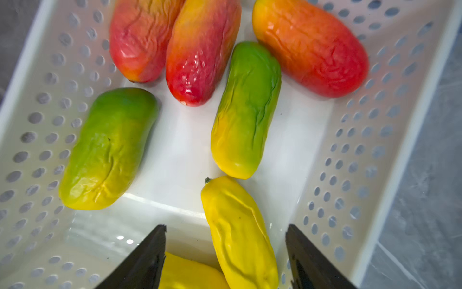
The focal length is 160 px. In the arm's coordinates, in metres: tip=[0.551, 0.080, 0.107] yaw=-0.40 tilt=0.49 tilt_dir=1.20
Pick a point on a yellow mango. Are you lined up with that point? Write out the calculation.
Yellow mango: at (240, 232)
Where the gripper would land: (228, 201)
Offset right in the image ≈ 0.012 m
Offset up in the image ≈ -0.025 m
Image right, in the arm's axes = (cos(yaw), sin(yaw)) = (cos(-0.40), sin(-0.40)) = (0.921, -0.389)
Image up, in the arm's axes = (-sin(yaw), cos(yaw)) = (0.389, 0.921)
Move = offset right · image right + offset up · image up = 0.012 · (0.921, -0.389) + (-0.025) · (0.389, 0.921) = (0.001, -0.028) m
Target = tip + move = (0.551, 0.080) + (0.001, -0.028) = (0.552, 0.052) m
Distance to move = √(0.001² + (-0.028)²) = 0.028 m
Lined up (within 0.02 m)? 0.028 ≥ 0.02, so no
